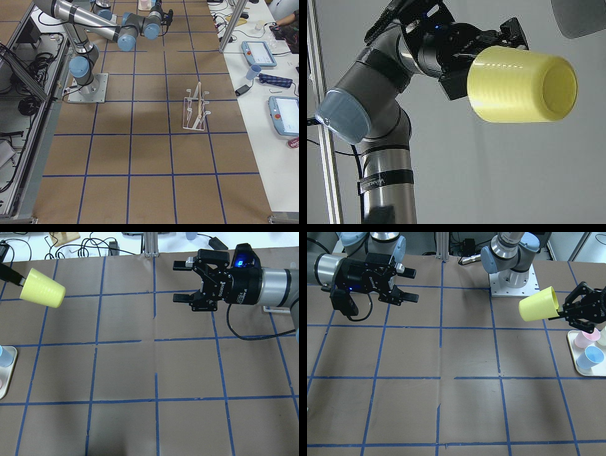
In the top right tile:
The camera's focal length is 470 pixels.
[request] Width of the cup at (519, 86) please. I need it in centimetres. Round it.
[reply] 8 cm or so.
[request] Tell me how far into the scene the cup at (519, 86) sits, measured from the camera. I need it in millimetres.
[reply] Close to 499 mm.
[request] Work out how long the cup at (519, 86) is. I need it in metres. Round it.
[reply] Looks like 0.13 m.
